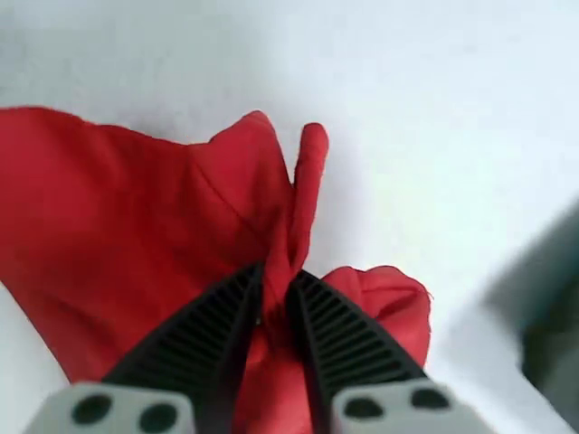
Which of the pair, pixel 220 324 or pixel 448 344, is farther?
pixel 448 344

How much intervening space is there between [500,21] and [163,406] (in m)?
0.238

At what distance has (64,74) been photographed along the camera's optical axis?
21.0 cm

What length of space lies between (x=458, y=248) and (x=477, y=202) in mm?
28

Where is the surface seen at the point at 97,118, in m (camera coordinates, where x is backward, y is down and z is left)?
(-0.215, -0.052, 0.106)

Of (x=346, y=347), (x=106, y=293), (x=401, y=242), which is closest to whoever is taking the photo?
(x=346, y=347)

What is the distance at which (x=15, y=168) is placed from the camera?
170 millimetres

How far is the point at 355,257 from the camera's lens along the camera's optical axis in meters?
0.237

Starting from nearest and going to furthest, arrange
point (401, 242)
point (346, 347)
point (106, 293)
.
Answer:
point (346, 347) < point (106, 293) < point (401, 242)

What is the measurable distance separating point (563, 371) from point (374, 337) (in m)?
0.172

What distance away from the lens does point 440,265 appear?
24.2 cm

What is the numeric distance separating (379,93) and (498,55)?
0.067 m

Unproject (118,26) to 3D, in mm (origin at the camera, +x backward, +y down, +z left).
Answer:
(-206, -96, 91)

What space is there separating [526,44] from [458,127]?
2.19 inches

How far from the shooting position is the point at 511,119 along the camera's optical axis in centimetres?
22.8

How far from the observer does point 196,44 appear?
0.210 meters

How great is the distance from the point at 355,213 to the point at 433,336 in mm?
91

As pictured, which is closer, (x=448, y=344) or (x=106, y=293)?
(x=106, y=293)

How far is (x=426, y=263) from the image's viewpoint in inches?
9.48

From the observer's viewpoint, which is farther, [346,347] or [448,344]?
[448,344]

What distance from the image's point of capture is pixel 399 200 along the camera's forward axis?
233 mm

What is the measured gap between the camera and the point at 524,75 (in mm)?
223

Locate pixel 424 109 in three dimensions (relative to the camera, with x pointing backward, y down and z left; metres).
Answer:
(-0.224, -0.059, -0.069)
